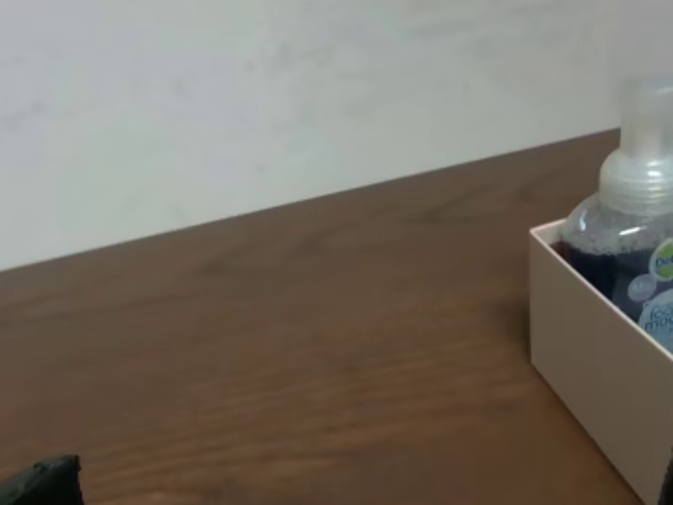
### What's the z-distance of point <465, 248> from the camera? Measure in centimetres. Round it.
About 49 centimetres.

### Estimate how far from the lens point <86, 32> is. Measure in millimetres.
About 521 millimetres.

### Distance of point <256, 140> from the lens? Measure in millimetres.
About 590 millimetres.

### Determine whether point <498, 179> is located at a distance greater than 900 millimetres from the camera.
No.

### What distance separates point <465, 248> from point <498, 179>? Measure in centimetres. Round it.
About 14 centimetres.

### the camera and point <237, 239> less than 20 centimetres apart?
No.

